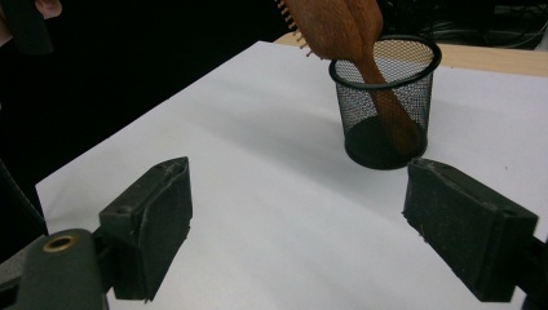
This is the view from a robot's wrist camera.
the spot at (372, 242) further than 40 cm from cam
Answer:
No
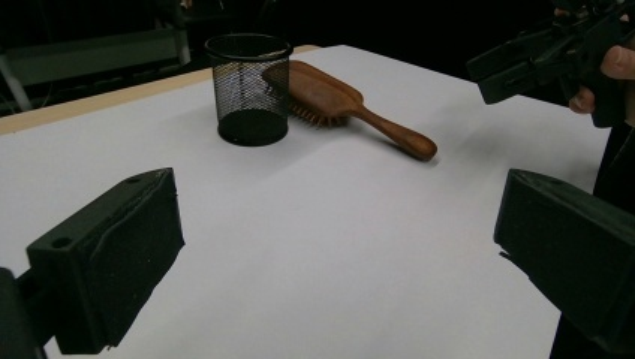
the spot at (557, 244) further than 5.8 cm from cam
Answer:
Yes
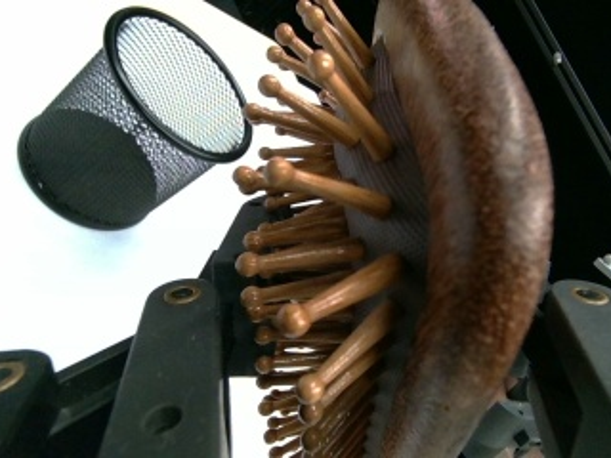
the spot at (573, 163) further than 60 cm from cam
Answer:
Yes
